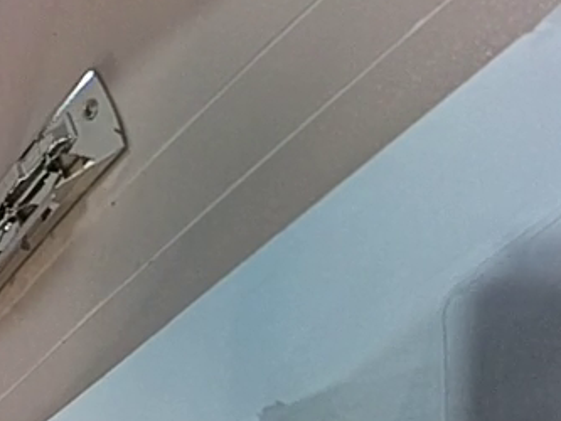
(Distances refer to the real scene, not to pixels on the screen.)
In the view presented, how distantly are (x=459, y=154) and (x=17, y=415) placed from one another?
143 mm

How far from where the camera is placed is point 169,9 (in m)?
0.139

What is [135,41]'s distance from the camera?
5.66 inches

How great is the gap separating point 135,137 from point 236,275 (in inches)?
1.82

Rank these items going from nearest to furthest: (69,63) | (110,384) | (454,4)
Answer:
(454,4) → (110,384) → (69,63)

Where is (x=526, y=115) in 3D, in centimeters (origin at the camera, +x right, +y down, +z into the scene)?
(4.3, -1.6, 9.3)

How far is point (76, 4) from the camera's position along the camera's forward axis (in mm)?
160

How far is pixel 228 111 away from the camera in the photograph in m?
0.125

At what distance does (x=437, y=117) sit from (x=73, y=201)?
0.098 meters

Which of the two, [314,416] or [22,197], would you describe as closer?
[314,416]

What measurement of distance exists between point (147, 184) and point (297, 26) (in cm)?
5.1

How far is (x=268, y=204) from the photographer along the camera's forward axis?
4.63 inches

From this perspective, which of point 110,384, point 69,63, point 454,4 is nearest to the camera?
point 454,4

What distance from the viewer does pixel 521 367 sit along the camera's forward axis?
0.291 feet

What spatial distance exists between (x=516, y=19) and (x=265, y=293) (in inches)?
2.84

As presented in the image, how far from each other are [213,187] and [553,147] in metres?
0.071

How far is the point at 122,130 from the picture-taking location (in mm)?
142

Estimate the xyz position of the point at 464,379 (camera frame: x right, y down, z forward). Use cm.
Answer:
(3.2, 2.9, 9.3)

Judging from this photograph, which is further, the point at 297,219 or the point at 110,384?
the point at 110,384

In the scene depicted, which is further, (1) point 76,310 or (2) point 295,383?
(1) point 76,310

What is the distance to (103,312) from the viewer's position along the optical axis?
139 mm

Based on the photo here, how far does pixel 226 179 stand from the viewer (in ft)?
0.406

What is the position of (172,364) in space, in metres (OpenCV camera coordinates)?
(-0.024, 0.035, 0.125)
